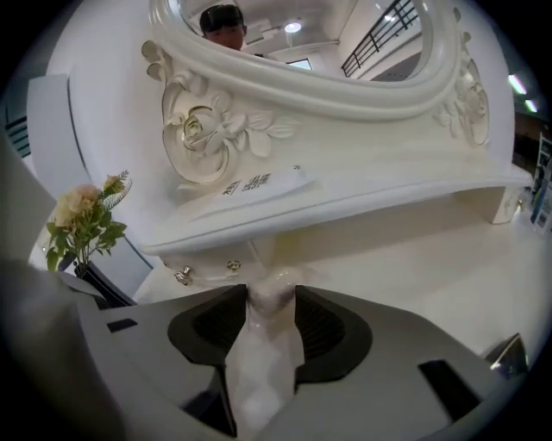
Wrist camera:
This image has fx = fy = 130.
<question>Find which of the low shelf located at x=346, y=194 and the spot at pixel x=312, y=164 lies farther from the camera.
[A] the spot at pixel x=312, y=164
[B] the low shelf located at x=346, y=194</question>
<answer>[A] the spot at pixel x=312, y=164</answer>
<question>Find which of the spot at pixel x=207, y=221 and the spot at pixel x=157, y=187 lies farther from the camera.
[A] the spot at pixel x=207, y=221
[B] the spot at pixel x=157, y=187</question>
<answer>[B] the spot at pixel x=157, y=187</answer>
<question>Find which of the spot at pixel x=354, y=170 and the spot at pixel x=196, y=264 lies farther from the camera.
[A] the spot at pixel x=354, y=170
[B] the spot at pixel x=196, y=264</question>
<answer>[B] the spot at pixel x=196, y=264</answer>
<question>How far back from the lens is the spot at pixel x=222, y=250?
[A] 1.4 cm
[B] 11.6 cm
[C] 5.7 cm
[D] 2.8 cm</question>
<answer>[B] 11.6 cm</answer>
<question>Give the depth of the spot at pixel x=190, y=123 relative to the camera.
[A] 13.4 cm
[B] 3.3 cm
[C] 6.7 cm</question>
<answer>[A] 13.4 cm</answer>
